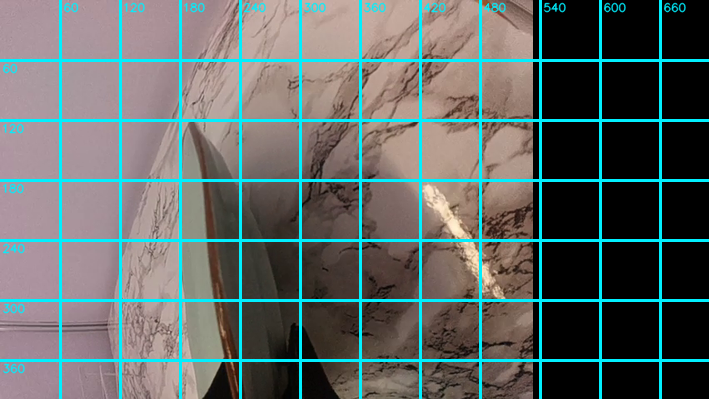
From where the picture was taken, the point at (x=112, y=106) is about 31.7 cm away.
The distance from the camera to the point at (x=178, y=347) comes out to 28.2 cm.
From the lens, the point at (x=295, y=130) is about 15.8 cm away.
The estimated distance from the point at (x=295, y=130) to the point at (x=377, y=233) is 7.5 cm.
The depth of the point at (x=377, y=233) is 11.3 cm.
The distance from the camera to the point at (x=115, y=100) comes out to 31.3 cm.
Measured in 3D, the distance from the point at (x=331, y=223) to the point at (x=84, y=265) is 63.0 cm.
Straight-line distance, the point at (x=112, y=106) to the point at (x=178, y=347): 30.0 cm.
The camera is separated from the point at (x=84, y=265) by 56.4 cm.
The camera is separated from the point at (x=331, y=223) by 13.3 cm.
